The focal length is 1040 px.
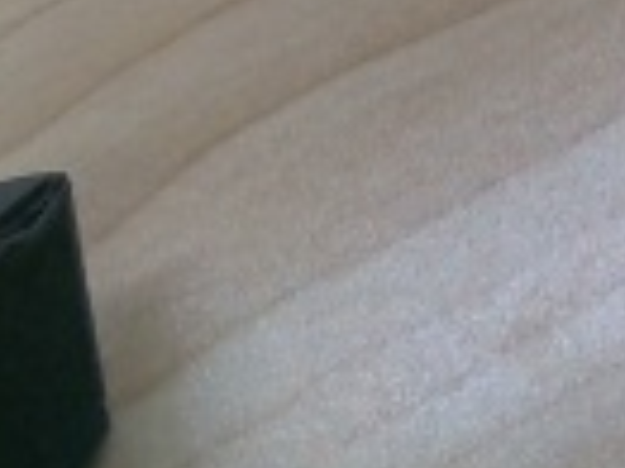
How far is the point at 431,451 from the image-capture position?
0.097 meters

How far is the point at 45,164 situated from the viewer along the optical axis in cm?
11.6

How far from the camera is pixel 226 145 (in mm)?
113

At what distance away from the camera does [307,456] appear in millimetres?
99

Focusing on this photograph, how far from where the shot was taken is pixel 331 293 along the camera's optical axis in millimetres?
105

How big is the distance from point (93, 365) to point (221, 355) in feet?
0.041

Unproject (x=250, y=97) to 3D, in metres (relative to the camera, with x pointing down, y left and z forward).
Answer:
(-0.015, 0.006, 0.114)

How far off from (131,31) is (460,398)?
5.5 cm

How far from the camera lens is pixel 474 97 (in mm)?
109

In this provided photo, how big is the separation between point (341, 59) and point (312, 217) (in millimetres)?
18

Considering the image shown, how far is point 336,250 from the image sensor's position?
106 mm

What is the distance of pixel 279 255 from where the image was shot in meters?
0.107

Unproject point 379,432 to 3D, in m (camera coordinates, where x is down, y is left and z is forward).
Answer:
(0.019, -0.007, 0.099)

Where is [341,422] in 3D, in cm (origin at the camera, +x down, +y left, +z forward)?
(1.8, -0.3, 10.0)

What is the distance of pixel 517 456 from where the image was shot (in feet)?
0.312
